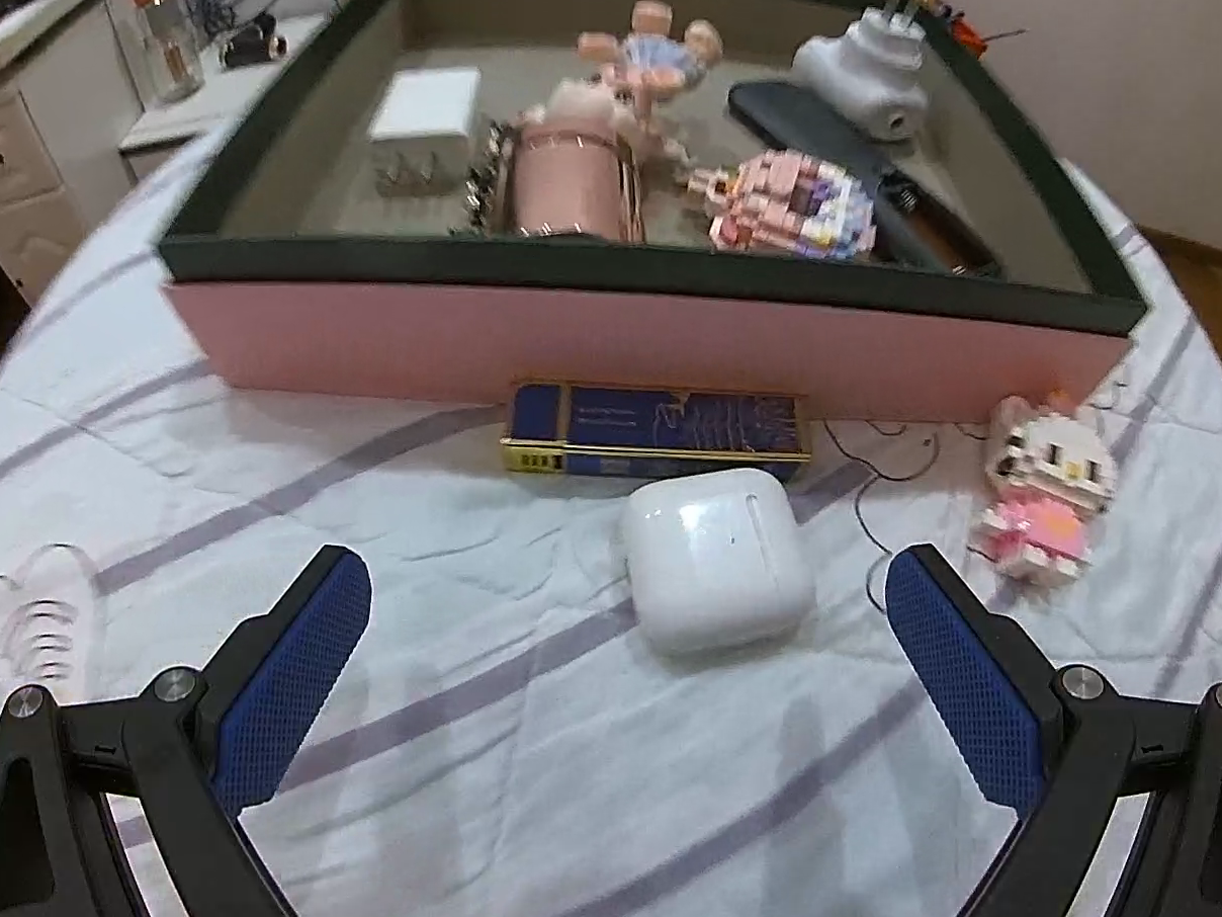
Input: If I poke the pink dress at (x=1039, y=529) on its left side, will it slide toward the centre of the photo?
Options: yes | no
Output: no
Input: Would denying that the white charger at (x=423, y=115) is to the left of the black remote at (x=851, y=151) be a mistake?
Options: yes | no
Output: yes
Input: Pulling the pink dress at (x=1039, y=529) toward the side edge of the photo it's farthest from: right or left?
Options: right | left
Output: left
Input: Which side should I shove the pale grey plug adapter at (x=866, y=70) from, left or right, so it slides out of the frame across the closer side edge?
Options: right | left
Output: left
